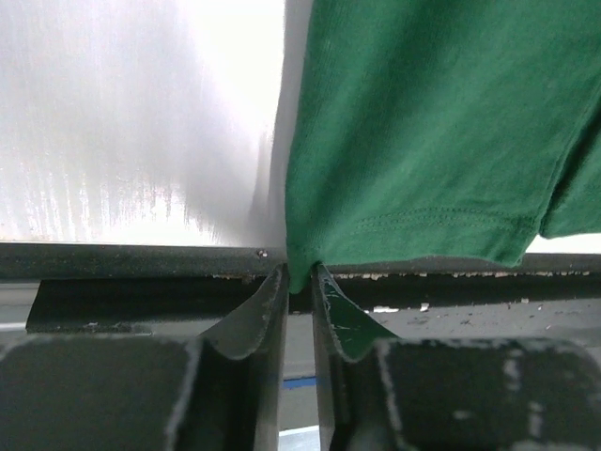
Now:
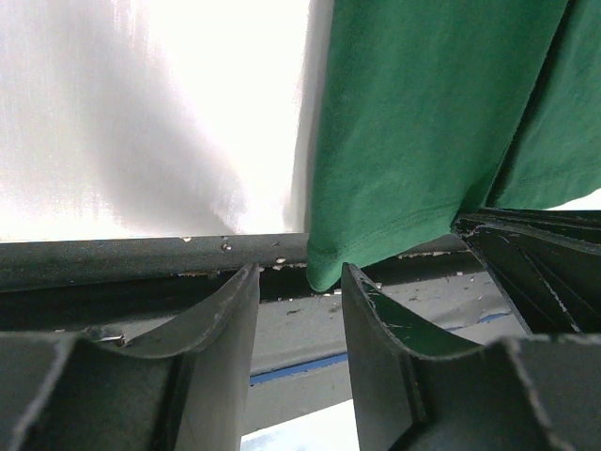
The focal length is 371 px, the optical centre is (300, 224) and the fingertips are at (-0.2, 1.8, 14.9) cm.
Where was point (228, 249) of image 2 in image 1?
[264, 256]
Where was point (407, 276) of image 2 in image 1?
[459, 298]
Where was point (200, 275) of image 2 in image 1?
[234, 279]
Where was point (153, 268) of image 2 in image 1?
[188, 268]
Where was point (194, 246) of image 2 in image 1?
[229, 251]
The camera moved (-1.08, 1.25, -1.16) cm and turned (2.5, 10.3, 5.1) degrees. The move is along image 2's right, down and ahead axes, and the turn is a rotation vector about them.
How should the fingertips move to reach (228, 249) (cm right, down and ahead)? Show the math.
Match in image 1: (264, 256)
Lens distortion: small
Without the rotation = (264, 256) rotated by (-2.5, -10.3, -5.1) degrees = (198, 280)
Shift in y = 280 - 249 = 31 px
Pixels from centre = 280 - 224 = 56 px
Depth = (focal length * move down - pixels from centre * move ahead) / shift = (371 * 1.25 - 56 * (-1.16)) / 31 = (463.75 - (-64.96)) / 31 = 528.71 / 31 = 17.1 cm
Right of the camera = (x - centre x) * depth / focal length = (228 - 300) * 17.1 / 371 = -3.3 cm
Down from the camera = (y - centre y) * depth / focal length = (249 - 224) * 17.1 / 371 = 1.2 cm
From the fingertips = (right, down, depth) - fingertips = (-3.3, 1.2, 17.1) - (-0.2, 1.8, 14.9) = (-3.1, -0.6, 2.2) cm
Between the fingers? no
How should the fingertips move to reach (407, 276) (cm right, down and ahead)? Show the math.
Match in image 1: (459, 298)
Lens distortion: small
Without the rotation = (459, 298) rotated by (-2.5, -10.3, -5.1) degrees = (392, 299)
Shift in y = 299 - 276 = 23 px
Pixels from centre = 299 - 224 = 75 px
Depth = (focal length * move down - pixels from centre * move ahead) / shift = (371 * 1.25 - 75 * (-1.16)) / 23 = (463.75 - (-87)) / 23 = 550.75 / 23 = 23.9 cm
Right of the camera = (x - centre x) * depth / focal length = (407 - 300) * 23.9 / 371 = 6.9 cm
Down from the camera = (y - centre y) * depth / focal length = (276 - 224) * 23.9 / 371 = 3.3 cm
From the fingertips = (right, down, depth) - fingertips = (6.9, 3.3, 23.9) - (-0.2, 1.8, 14.9) = (7.1, 1.5, 9.0) cm
Between the fingers? no
